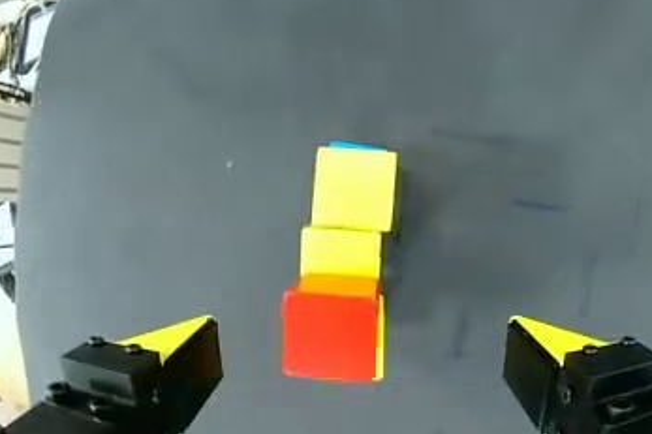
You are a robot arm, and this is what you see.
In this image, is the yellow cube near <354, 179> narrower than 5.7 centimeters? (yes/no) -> Yes.
